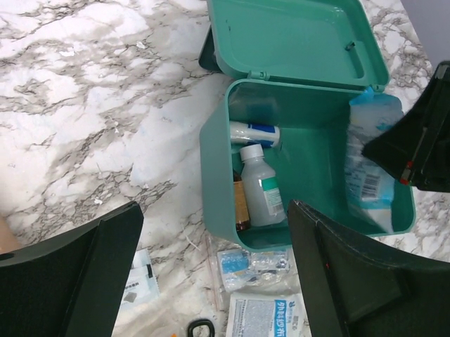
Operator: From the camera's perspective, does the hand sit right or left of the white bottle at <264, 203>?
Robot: Left.
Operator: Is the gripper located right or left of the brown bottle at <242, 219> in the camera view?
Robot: Left.
